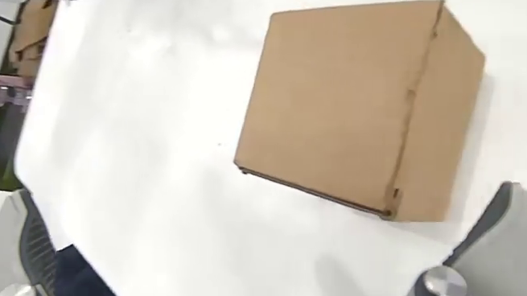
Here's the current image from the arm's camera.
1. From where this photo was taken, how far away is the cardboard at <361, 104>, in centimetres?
Estimated at 15.1cm.
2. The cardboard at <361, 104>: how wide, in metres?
Probably around 0.103m.
